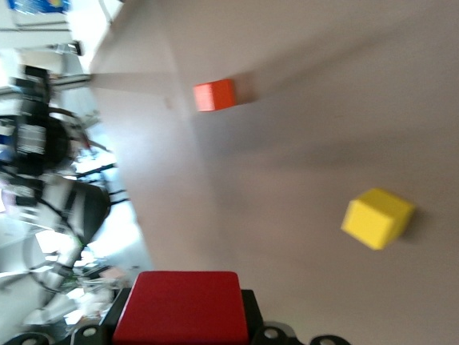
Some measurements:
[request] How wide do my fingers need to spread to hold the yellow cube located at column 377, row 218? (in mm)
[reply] 78 millimeters
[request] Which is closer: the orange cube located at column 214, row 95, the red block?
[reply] the red block
